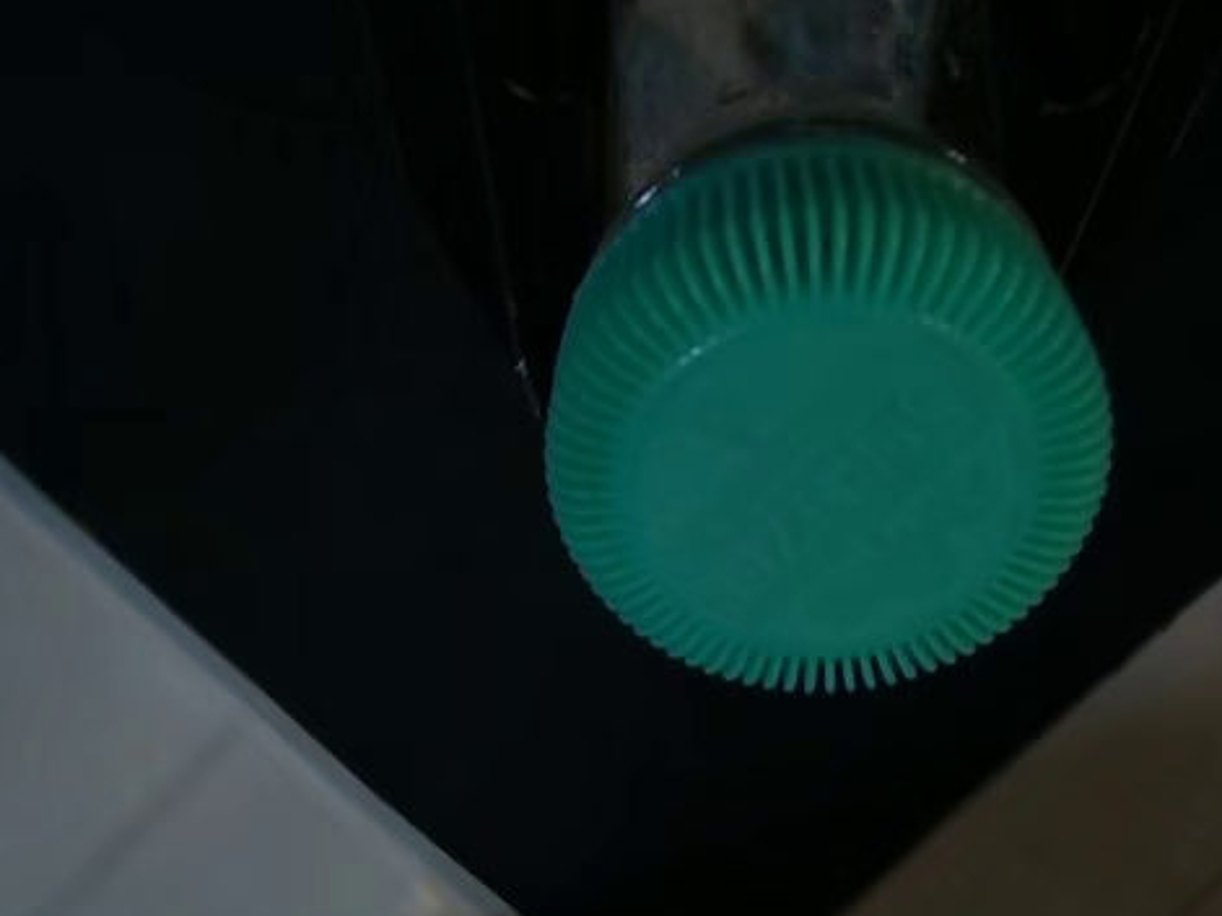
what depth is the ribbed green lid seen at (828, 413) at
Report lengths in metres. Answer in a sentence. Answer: The ribbed green lid seen at (828, 413) sits 0.064 metres from the camera.
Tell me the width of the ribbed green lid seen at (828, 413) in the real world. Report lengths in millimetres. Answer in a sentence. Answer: From the image, the width of the ribbed green lid seen at (828, 413) is estimated at 36 millimetres.
